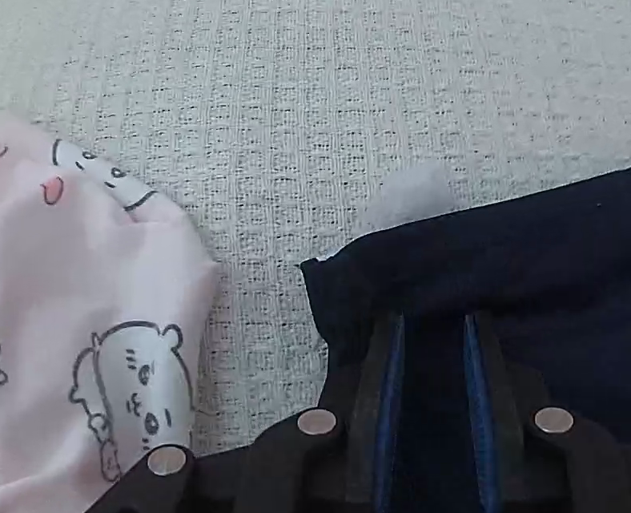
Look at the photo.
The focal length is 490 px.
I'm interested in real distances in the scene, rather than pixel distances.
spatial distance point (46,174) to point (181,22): 63 mm
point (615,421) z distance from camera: 115 mm
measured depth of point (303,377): 117 mm
